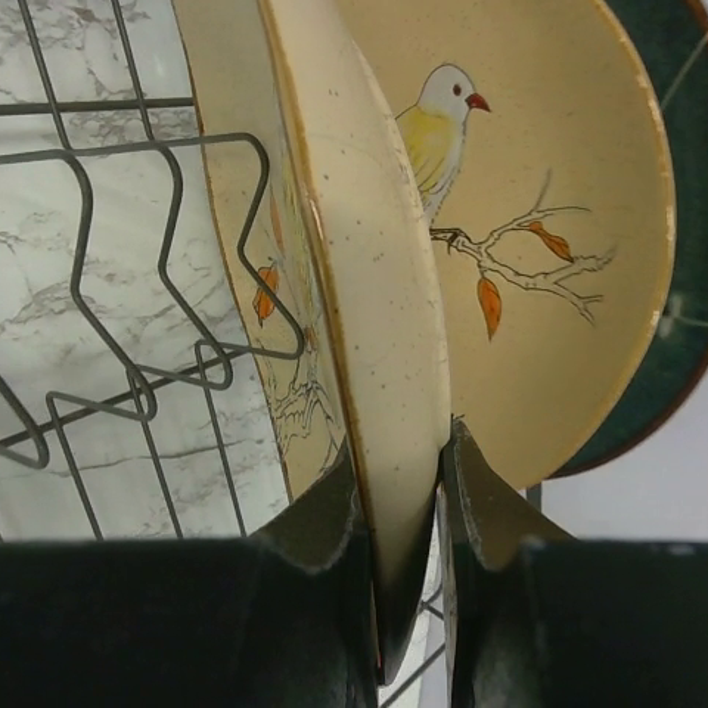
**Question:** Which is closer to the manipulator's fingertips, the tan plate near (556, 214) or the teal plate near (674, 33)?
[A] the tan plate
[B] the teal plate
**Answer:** A

